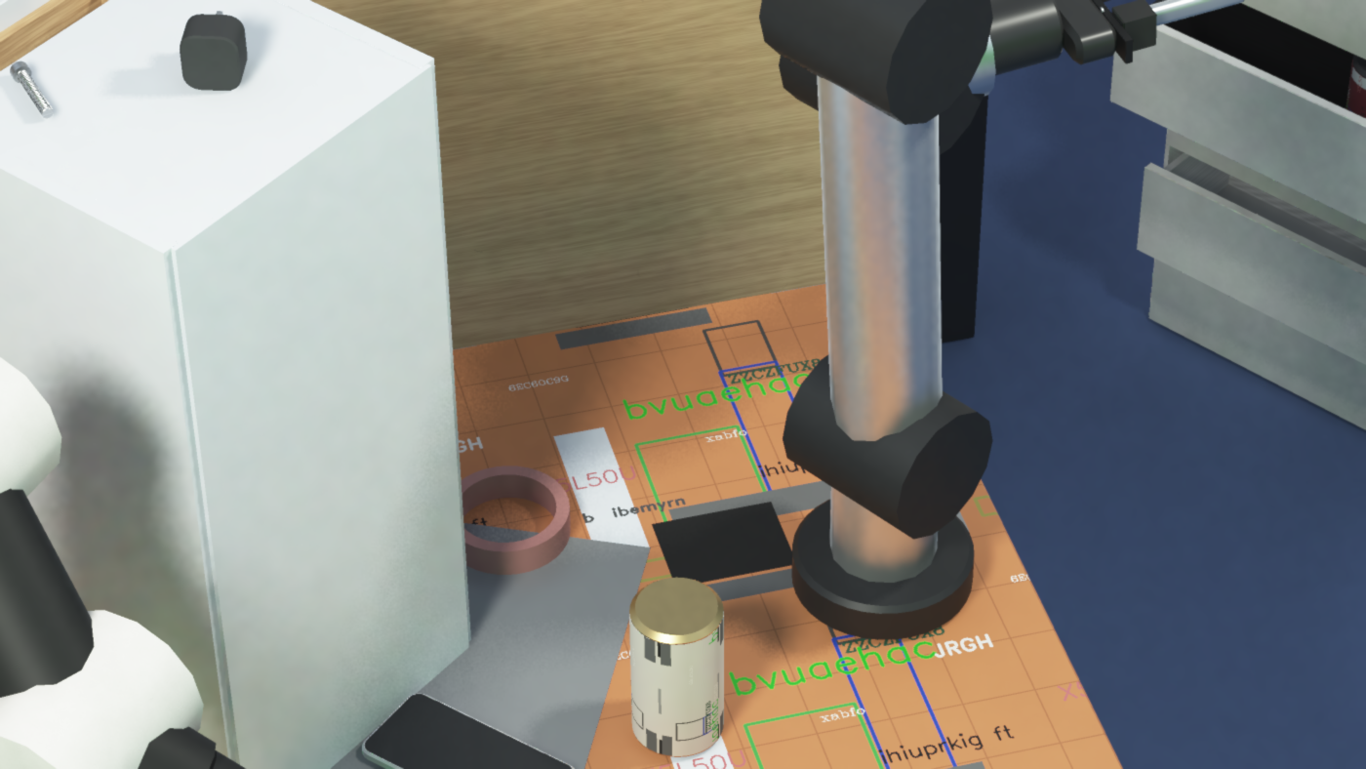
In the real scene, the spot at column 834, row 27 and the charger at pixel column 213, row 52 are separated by 0.4m, point to point.
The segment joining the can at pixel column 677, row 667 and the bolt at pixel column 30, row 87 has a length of 0.6m.
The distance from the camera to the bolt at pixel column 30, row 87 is 2.3m.
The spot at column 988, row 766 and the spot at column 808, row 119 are 0.7m apart.
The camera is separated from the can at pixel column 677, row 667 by 2.6m.
